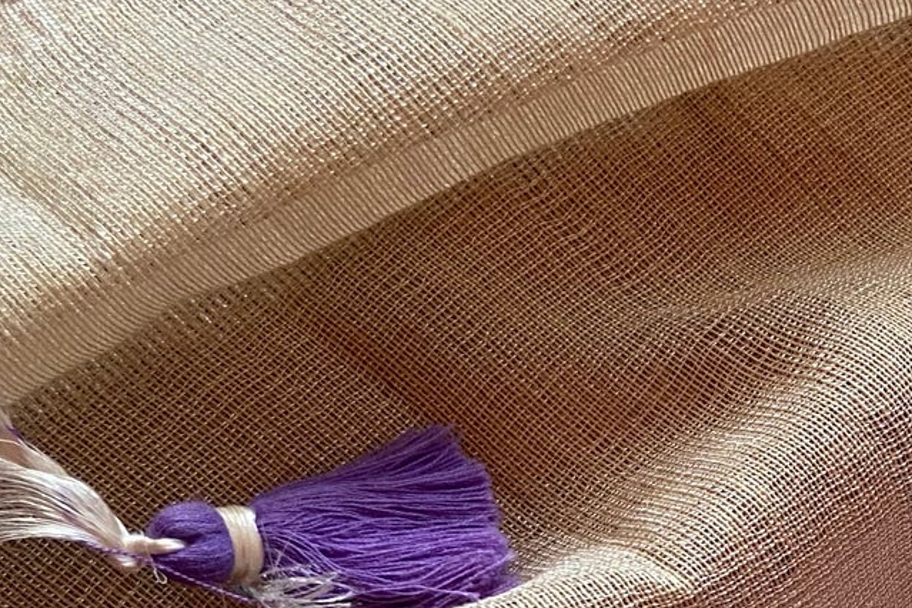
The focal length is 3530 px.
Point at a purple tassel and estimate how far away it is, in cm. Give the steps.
Location: (351, 541)
Edges: (156, 561), (497, 525)
Size in the image = sqrt((497 - 156)^2 + (561 - 525)^2) = 343 px
Actual size: about 3.0 cm
Distance = focal length * actual size / size in the image = 3530 * 3.0 / 343 = 30.9 cm
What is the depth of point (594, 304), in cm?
32.4
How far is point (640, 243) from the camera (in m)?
0.327
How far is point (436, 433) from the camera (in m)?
0.318
